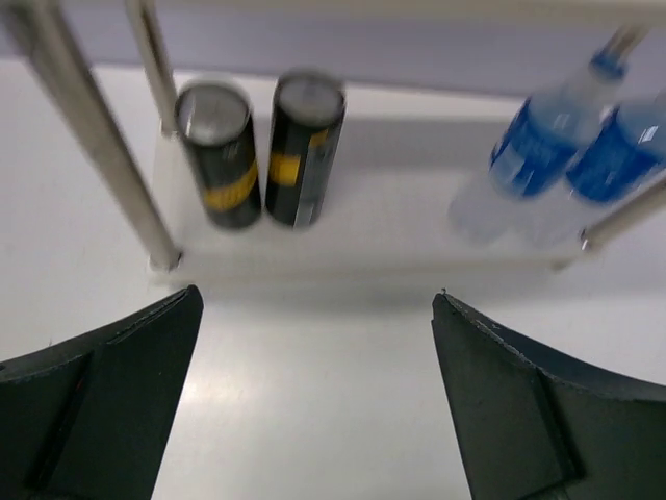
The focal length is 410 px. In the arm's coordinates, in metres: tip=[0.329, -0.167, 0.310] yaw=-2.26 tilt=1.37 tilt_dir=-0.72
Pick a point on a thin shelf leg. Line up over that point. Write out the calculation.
Thin shelf leg: pixel (99, 146)
Where the gripper would land: (277, 404)
Gap right in the image ≈ -0.121 m
Gap up in the image ≈ 0.105 m
Image right, in the arm's axes = (cos(yaw), sin(yaw)) = (cos(-2.26), sin(-2.26)) = (-0.636, -0.772)
Image up, in the arm's axes = (-sin(yaw), cos(yaw)) = (0.772, -0.636)
Move = gap right * image right + gap up * image up = -0.121 * (-0.636, -0.772) + 0.105 * (0.772, -0.636) = (0.158, 0.027) m
Target = tip + move = (0.329, -0.167) + (0.158, 0.027) = (0.487, -0.140) m
Length of the move = sqrt(0.158^2 + 0.027^2) = 0.160 m
Already lined up (within 0.02 m)? 0.160 >= 0.02, so no
